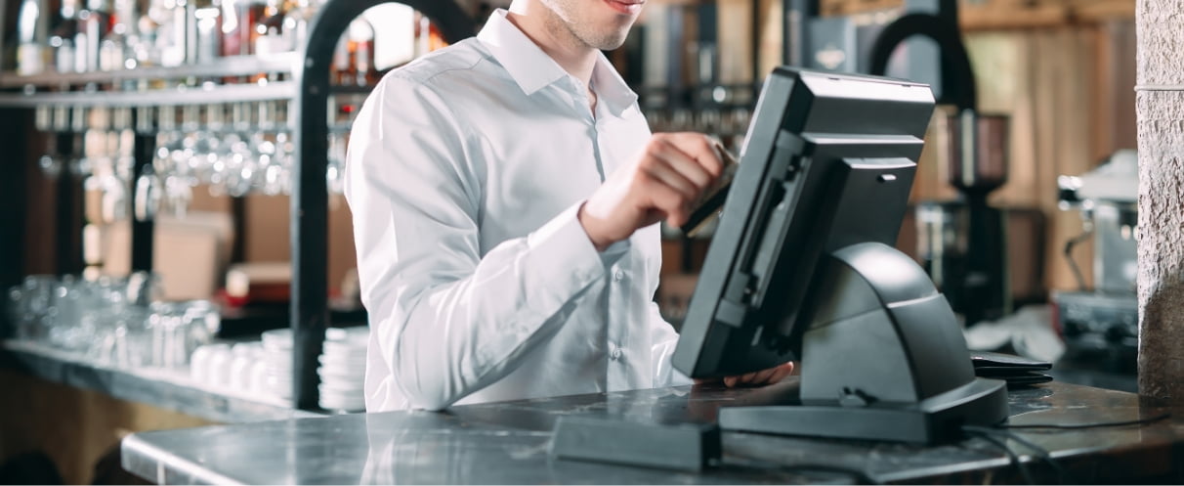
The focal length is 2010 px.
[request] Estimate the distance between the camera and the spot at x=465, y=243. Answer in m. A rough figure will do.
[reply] 2.2
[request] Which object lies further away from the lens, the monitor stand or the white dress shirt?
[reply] white dress shirt
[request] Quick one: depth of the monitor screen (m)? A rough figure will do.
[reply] 1.9
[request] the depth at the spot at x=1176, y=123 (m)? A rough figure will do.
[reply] 2.2
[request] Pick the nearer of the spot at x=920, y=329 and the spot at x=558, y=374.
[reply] spot at x=920, y=329
